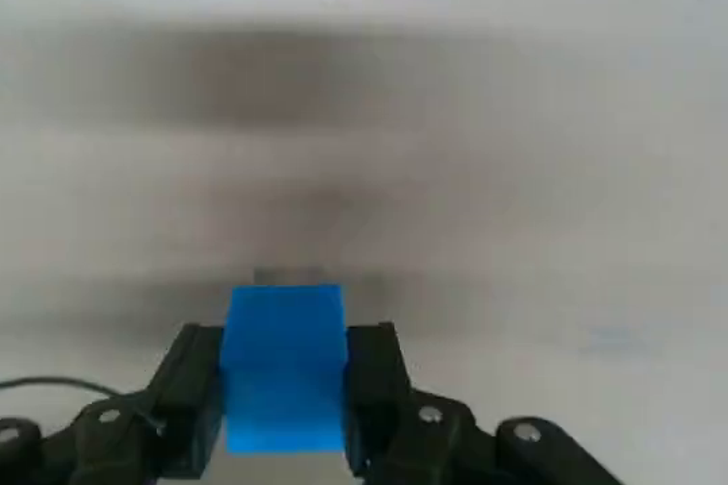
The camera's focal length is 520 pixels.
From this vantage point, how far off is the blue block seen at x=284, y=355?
Roughly 5 inches.
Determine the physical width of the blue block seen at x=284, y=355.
Roughly 1 inch.
